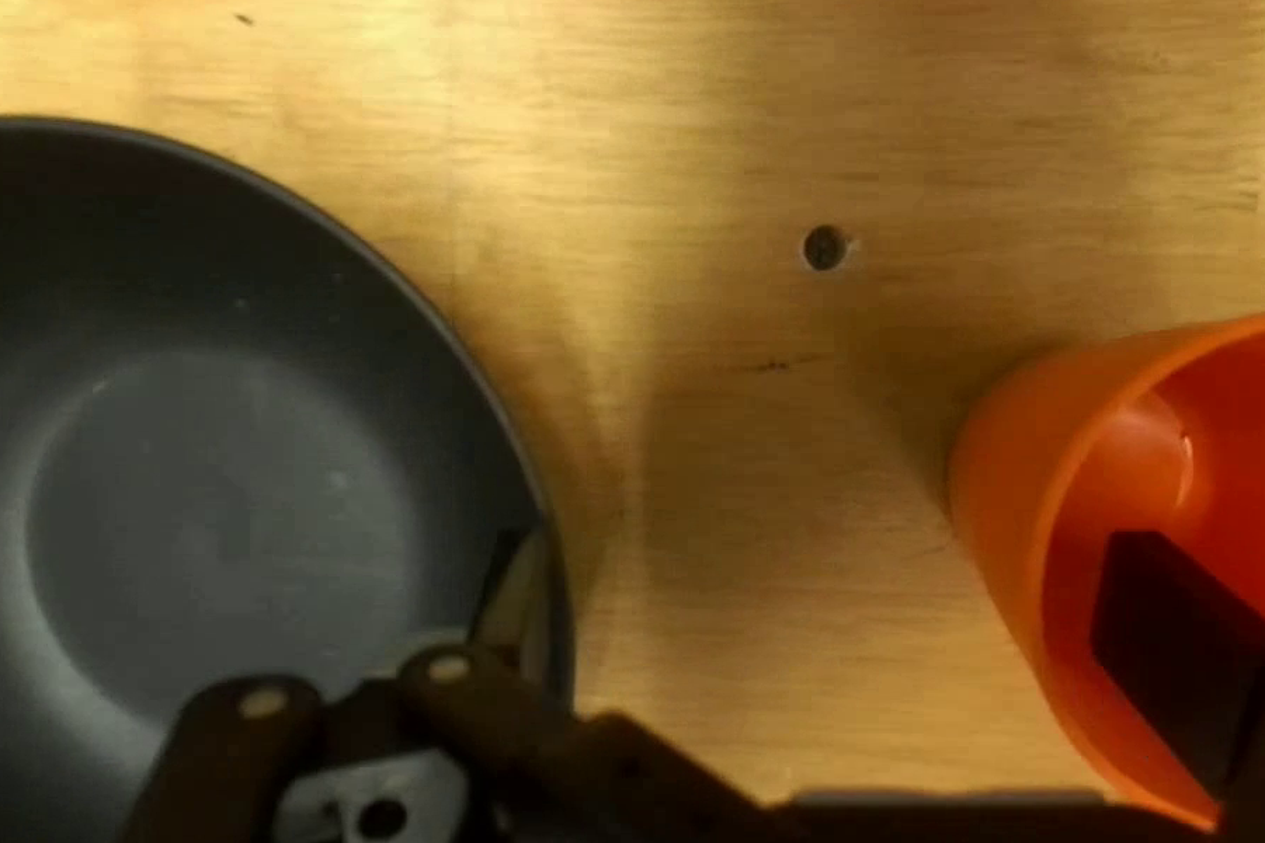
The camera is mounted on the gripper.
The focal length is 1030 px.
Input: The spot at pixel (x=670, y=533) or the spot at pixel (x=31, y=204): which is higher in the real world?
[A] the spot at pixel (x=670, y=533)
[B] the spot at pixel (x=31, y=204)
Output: [B] the spot at pixel (x=31, y=204)
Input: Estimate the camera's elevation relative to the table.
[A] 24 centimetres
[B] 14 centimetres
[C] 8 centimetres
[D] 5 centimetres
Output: [A] 24 centimetres
